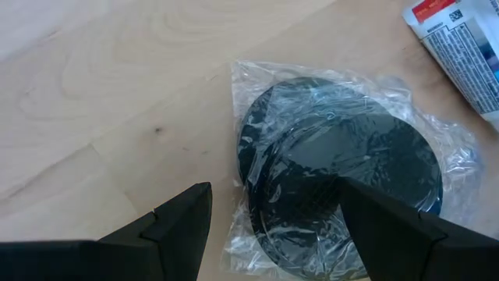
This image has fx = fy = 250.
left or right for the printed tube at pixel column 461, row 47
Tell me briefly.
The printed tube at pixel column 461, row 47 is positioned to the gripper's right.
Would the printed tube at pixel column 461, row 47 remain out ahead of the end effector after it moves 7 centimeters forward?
no
